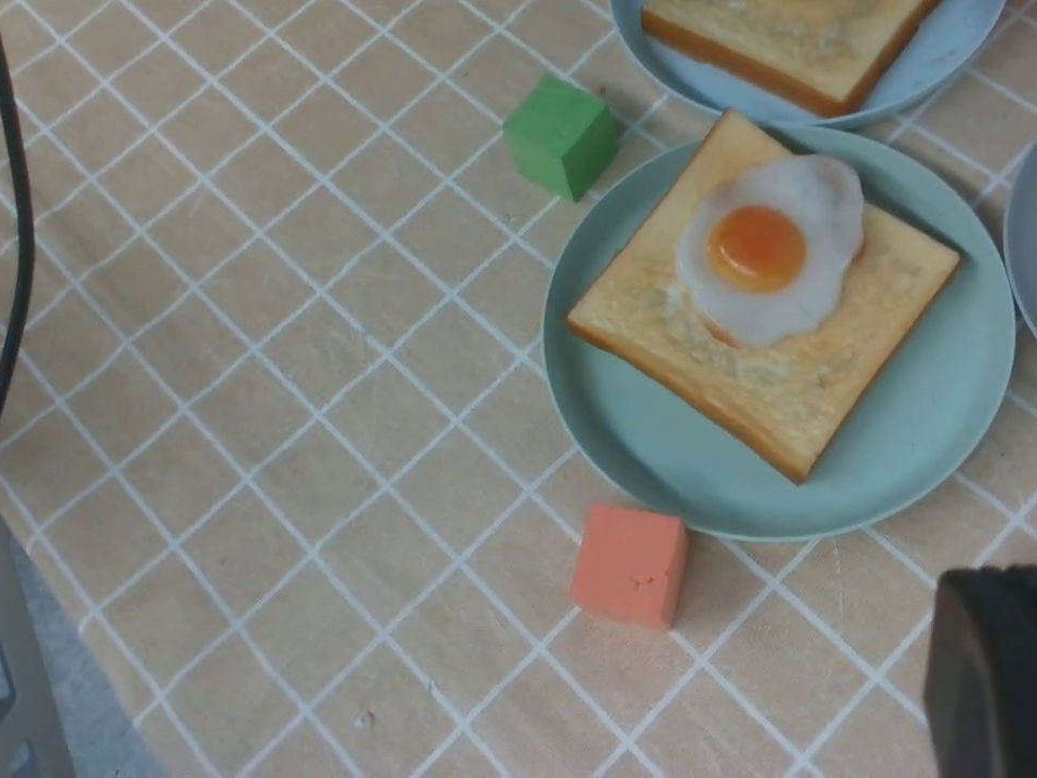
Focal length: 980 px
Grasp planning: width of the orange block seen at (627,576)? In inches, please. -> 1.5 inches, roughly.
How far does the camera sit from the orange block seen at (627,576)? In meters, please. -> It's 0.348 meters away.
